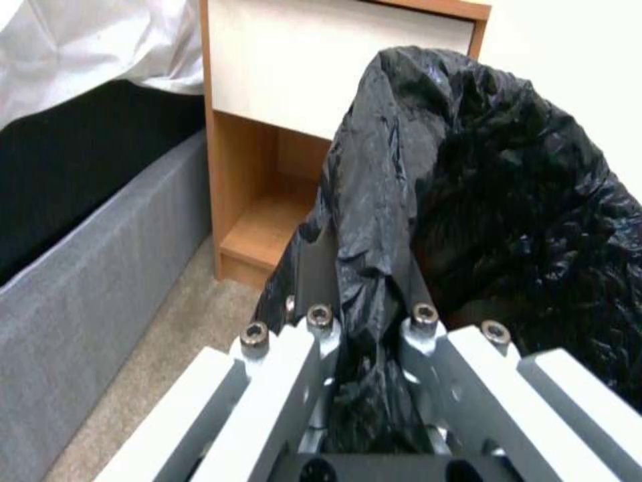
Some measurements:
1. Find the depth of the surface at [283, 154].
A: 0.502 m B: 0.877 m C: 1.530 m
B
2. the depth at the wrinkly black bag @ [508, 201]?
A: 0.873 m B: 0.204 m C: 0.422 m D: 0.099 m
B
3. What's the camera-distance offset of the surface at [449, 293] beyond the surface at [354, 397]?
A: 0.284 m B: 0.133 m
B
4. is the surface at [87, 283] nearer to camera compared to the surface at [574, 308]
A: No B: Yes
A
